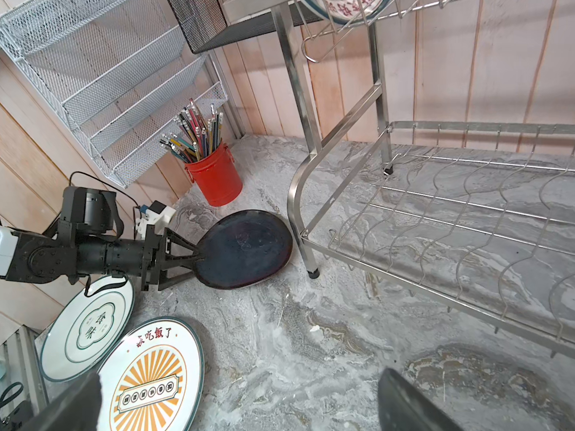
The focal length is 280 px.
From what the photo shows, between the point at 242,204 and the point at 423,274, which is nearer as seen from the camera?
the point at 423,274

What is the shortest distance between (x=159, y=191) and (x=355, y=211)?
1.701 feet

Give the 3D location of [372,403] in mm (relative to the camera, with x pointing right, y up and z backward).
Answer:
(83, -179, -302)

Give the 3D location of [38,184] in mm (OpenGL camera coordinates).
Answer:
(-524, 62, -519)

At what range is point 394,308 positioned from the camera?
366mm

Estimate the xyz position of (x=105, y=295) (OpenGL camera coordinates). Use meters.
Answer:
(-0.372, -0.153, -0.521)

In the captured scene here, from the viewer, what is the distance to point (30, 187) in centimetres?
50.8

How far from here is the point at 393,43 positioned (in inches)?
20.14

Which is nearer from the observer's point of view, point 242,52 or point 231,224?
point 231,224

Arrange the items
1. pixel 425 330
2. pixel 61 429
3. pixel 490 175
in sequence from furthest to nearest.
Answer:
pixel 490 175
pixel 425 330
pixel 61 429

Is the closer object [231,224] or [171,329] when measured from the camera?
[171,329]

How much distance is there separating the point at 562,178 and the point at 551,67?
13.4 centimetres

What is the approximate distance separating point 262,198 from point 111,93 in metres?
0.34

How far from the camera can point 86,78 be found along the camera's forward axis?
0.54 metres

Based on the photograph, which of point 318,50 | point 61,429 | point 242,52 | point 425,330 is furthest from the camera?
point 242,52

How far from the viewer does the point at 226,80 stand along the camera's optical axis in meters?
0.78

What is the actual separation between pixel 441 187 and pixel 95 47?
69.4 cm

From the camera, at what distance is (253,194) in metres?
0.62

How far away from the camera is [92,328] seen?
47.5cm

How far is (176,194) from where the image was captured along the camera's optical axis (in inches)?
30.40

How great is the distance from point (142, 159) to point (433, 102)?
54.4 centimetres

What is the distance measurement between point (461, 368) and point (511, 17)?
0.41 metres

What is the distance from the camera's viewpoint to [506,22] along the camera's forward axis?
1.404ft
